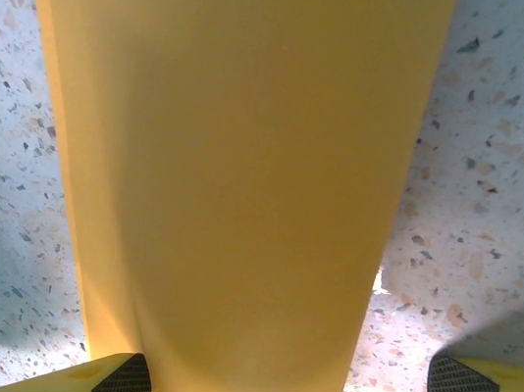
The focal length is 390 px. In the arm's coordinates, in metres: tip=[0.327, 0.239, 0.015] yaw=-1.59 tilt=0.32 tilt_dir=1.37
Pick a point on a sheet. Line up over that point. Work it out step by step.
Sheet: pixel (238, 186)
Going straight down, the gripper lands at: (300, 358)
Error right in the picture ≈ -0.013 m
Error up in the picture ≈ 0.045 m
Picture right, in the arm's axes = (cos(yaw), sin(yaw)) = (cos(-1.59), sin(-1.59)) = (-0.019, -1.000)
Picture up, in the arm's axes = (-sin(yaw), cos(yaw)) = (1.000, -0.019)
Move = error right × picture right + error up × picture up = -0.013 × (-0.019, -1.000) + 0.045 × (1.000, -0.019) = (0.045, 0.012) m
Goal = tip + move = (0.327, 0.239) + (0.045, 0.012) = (0.372, 0.251) m
Length of the move = √(0.045² + 0.012²) = 0.047 m
Already lined up (within 0.02 m)? 0.047 ≥ 0.02, so no
